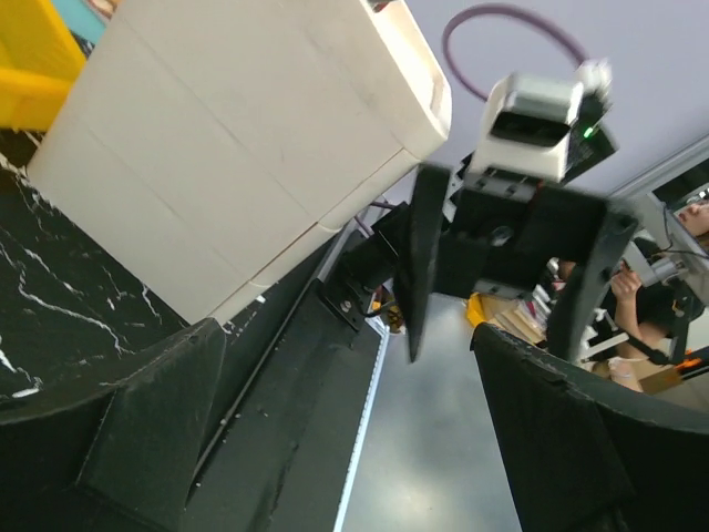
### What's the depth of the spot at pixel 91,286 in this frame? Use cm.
Roughly 31.3 centimeters.

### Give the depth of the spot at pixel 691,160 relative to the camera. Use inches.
Roughly 28.1 inches.

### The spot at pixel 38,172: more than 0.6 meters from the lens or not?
No.

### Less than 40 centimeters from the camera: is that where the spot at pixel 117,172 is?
Yes.

